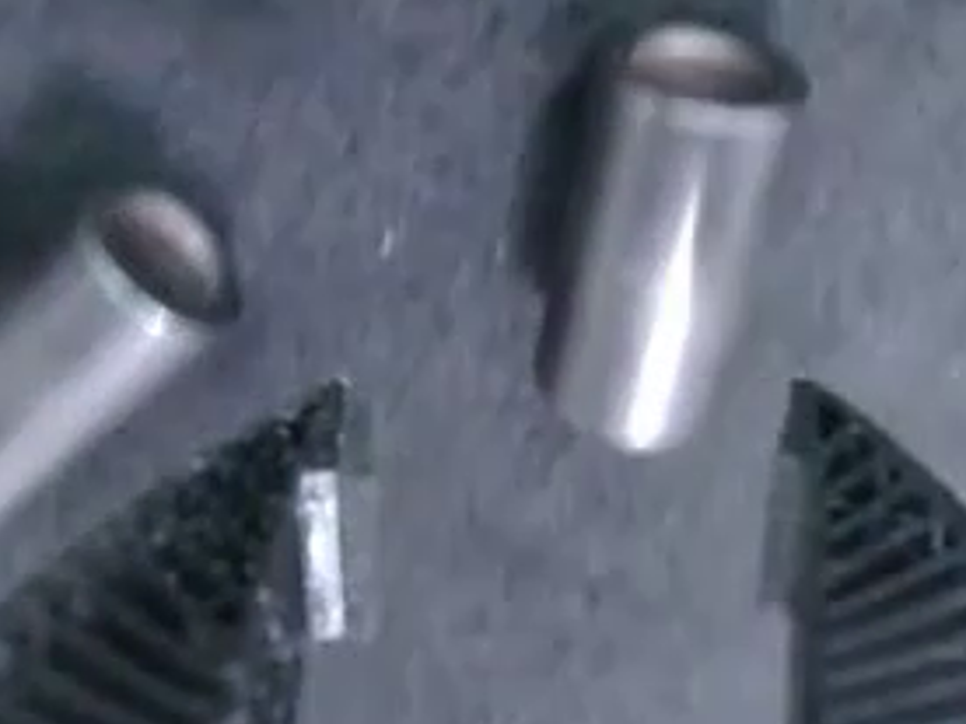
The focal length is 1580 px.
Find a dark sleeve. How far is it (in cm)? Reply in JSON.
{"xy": [663, 232], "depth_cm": 13.8}
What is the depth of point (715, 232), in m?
0.14
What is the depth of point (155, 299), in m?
0.14
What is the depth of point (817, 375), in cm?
16.2
